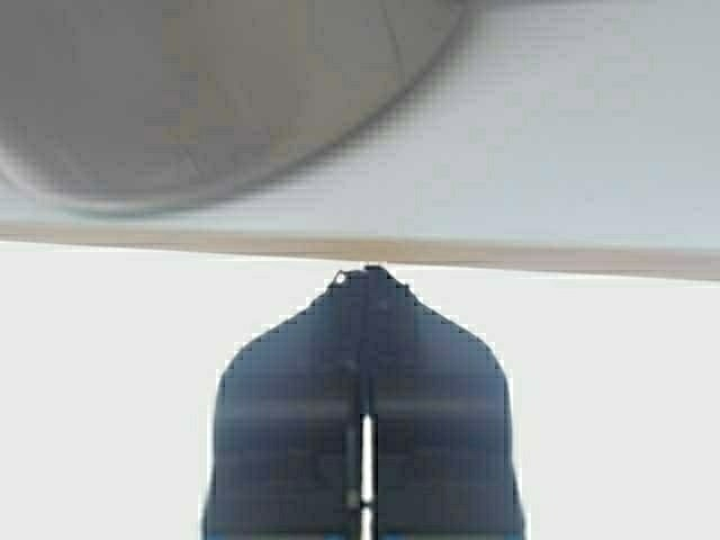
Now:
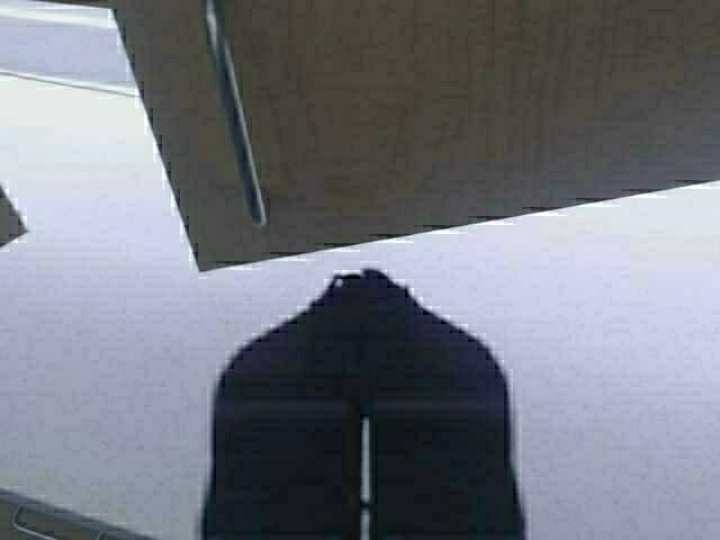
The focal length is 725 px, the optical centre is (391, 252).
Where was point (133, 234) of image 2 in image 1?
[76, 408]
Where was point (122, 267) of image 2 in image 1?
[61, 455]
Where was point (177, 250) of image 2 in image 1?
[122, 425]
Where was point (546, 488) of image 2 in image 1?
out of view
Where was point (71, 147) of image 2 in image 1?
[23, 299]
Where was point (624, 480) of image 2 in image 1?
out of view
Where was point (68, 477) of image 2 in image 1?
out of view
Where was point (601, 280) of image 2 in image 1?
[641, 418]
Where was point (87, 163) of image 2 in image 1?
[37, 318]
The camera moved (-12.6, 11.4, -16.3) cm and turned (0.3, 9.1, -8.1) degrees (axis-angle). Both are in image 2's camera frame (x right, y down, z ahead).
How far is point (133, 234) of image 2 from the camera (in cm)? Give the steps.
Same point in image 1: (76, 408)
Lens distortion: small
With the camera's turn undone = (76, 408) rotated by (-0.3, -9.1, 8.1) degrees = (-94, 368)
Disparity in x = -94 − 133 = -227 px
Pixels from centre = -94 − 391 = -485 px
Depth = (focal length × move right − pixels from centre × move ahead) / disparity = (725 × (-12.6) − (-485) × (-16.3)) / (-227) = (-9135 − 7905.5) / (-227) = -17040.5 / (-227) = 75.1 cm
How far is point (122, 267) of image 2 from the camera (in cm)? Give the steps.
Same point in image 1: (61, 455)
Lens distortion: small
With the camera's turn undone = (61, 455) rotated by (-0.3, -9.1, 8.1) degrees = (-120, 417)
Disparity in x = -120 − 122 = -242 px
Pixels from centre = -120 − 391 = -511 px
Depth = (focal length × move right − pixels from centre × move ahead) / disparity = (725 × (-12.6) − (-511) × (-16.3)) / (-242) = (-9135 − 8329.3) / (-242) = -17464.3 / (-242) = 72.2 cm
